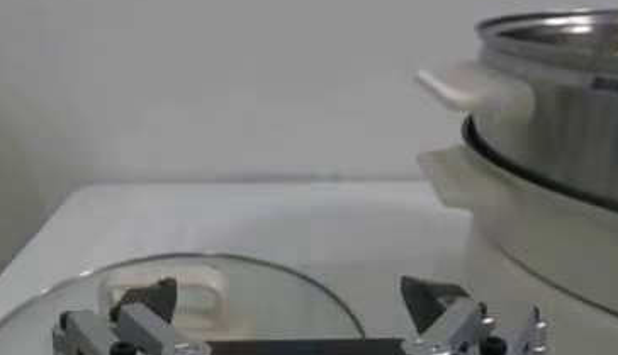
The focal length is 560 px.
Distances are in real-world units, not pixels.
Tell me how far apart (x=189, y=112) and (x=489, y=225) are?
1.402 ft

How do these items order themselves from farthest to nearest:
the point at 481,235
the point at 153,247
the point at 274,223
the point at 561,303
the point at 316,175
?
the point at 316,175
the point at 274,223
the point at 153,247
the point at 481,235
the point at 561,303

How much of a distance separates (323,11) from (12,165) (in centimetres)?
44.0

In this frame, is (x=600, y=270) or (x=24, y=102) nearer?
(x=600, y=270)

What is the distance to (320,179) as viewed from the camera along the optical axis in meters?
0.713

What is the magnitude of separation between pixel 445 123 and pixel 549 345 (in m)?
0.402

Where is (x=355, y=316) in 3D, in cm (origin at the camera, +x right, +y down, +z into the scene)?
(3.5, 10.6, 43.8)

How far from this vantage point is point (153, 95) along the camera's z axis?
0.666m

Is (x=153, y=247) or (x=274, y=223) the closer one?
(x=153, y=247)

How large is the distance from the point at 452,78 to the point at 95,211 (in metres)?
0.443

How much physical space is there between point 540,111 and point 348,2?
1.263ft

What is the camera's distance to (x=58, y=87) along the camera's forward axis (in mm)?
657

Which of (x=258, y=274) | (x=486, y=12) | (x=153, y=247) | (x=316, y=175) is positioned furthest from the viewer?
(x=316, y=175)

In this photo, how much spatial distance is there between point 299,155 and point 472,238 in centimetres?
33.6

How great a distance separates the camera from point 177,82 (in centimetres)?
66.1

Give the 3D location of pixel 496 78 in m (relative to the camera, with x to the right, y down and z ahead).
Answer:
(0.105, -0.056, 0.321)

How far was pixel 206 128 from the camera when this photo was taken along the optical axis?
2.243 ft

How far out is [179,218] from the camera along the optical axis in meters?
0.604

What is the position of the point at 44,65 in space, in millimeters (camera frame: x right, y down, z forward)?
(-321, -136, 646)

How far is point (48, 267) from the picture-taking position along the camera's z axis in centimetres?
50.3

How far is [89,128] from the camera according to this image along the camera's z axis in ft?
2.222

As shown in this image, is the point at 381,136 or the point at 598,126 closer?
the point at 598,126

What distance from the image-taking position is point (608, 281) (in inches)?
11.41
